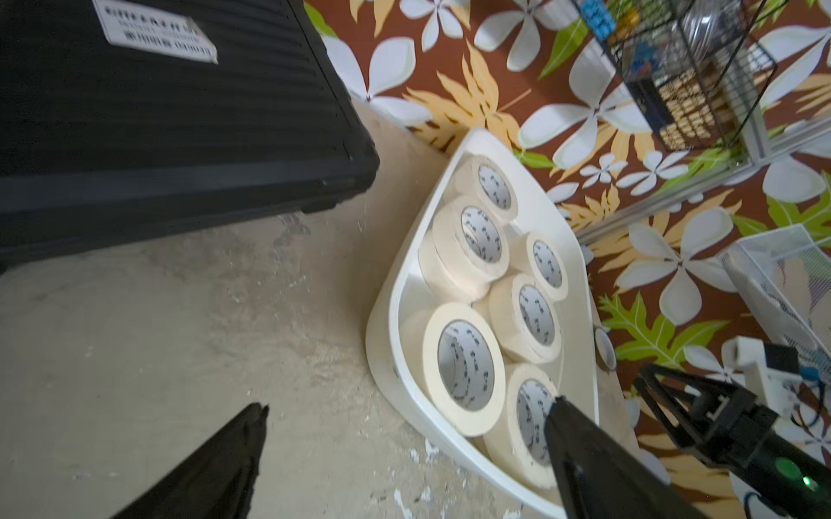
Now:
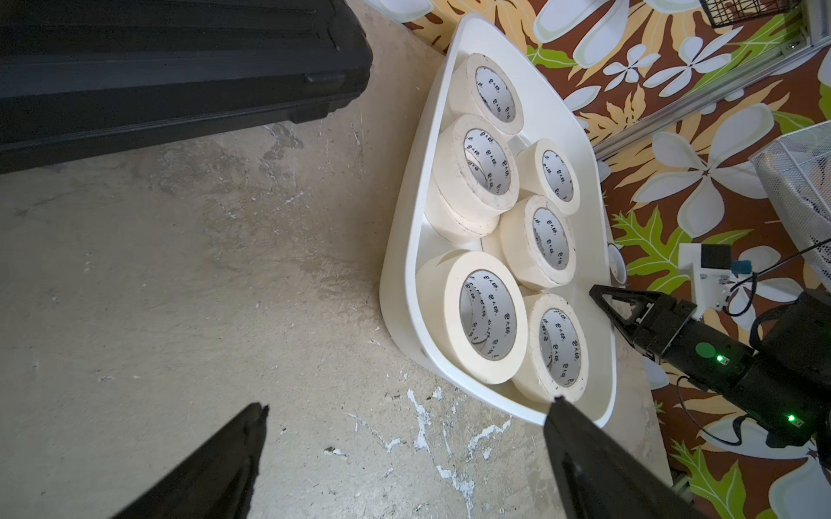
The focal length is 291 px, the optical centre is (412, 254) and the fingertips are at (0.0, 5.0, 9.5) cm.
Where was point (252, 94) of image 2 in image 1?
[273, 194]
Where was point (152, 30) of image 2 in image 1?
[195, 148]
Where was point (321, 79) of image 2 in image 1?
[334, 182]
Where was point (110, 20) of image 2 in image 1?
[161, 142]
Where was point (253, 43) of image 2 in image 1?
[279, 154]
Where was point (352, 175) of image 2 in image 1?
[353, 260]
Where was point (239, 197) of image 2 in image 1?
[246, 282]
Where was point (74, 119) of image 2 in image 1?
[113, 219]
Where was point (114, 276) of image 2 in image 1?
[114, 362]
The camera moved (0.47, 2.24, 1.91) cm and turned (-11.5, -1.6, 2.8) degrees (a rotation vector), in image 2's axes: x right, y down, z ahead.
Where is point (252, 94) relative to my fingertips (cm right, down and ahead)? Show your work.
In image 1: (273, 194)
Lens distortion: small, but non-square pixels can throw off triangulation
Estimated depth ≈ 22.1 cm
Right of the camera ≈ -12.1 cm
Down from the camera ≈ -11.4 cm
From the fingertips = (right, down, depth) − fingertips = (-12.1, -11.4, 22.1) − (0.0, 5.0, 9.5) = (-12.1, -16.4, 12.6) cm
Between the fingers? no
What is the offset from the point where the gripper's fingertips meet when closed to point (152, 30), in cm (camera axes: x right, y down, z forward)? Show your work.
In image 1: (195, 148)
Lens distortion: small, but non-square pixels can throw off triangulation
Estimated depth ≈ 17.3 cm
Right of the camera ≈ -15.5 cm
Down from the camera ≈ -12.5 cm
From the fingertips = (right, down, depth) − fingertips = (-15.5, -12.5, 17.3) − (0.0, 5.0, 9.5) = (-15.5, -17.5, 7.8) cm
Between the fingers? no
